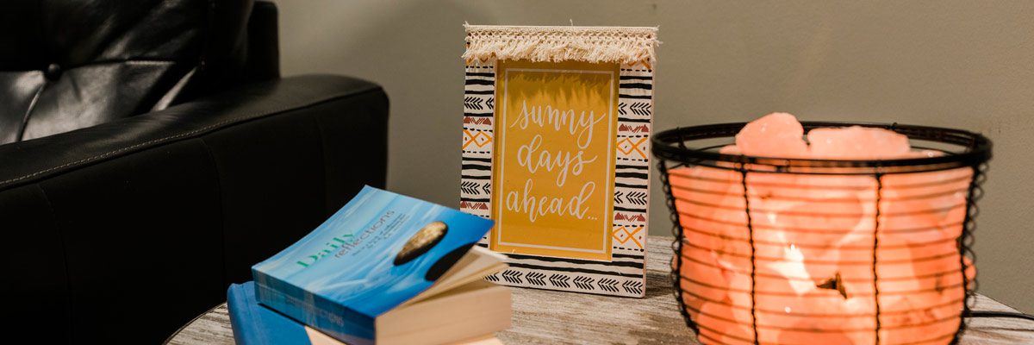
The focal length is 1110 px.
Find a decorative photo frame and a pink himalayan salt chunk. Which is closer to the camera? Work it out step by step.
Decorative photo frame: at (516, 155), depth ≈ 86.7 cm
Pink himalayan salt chunk: at (857, 143), depth ≈ 63.2 cm
Comparison: 63.2 < 86.7
Closer: pink himalayan salt chunk
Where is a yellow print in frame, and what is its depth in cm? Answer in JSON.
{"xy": [553, 159], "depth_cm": 85.8}
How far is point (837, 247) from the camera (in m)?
0.625
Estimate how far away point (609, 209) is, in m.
0.850
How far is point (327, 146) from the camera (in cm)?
111.9
